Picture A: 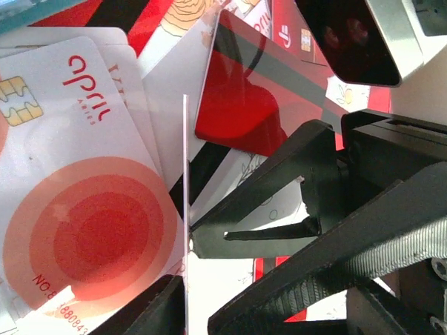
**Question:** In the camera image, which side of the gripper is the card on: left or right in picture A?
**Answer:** Left

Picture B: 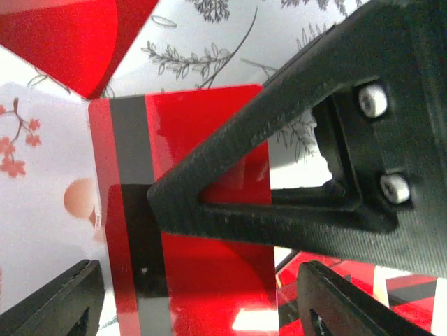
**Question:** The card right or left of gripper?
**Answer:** Left

